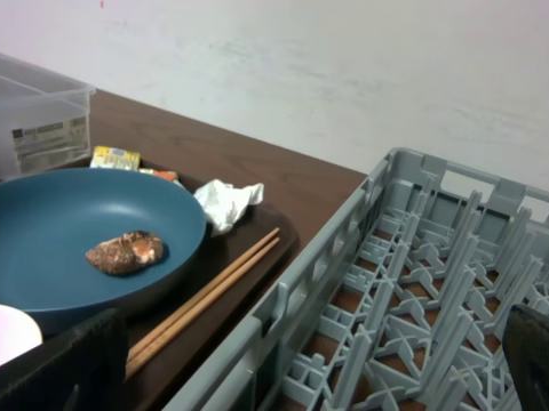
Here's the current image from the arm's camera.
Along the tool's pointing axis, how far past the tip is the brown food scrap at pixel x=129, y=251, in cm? About 20.4 cm
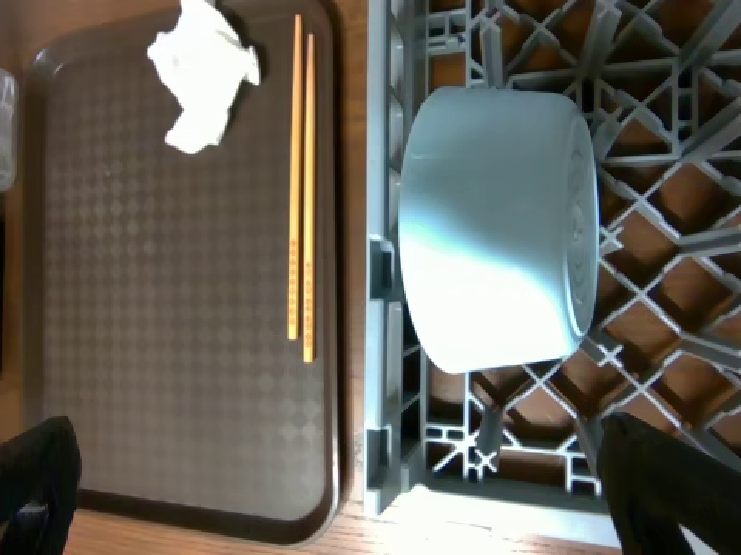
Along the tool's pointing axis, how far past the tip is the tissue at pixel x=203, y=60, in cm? About 34.0 cm
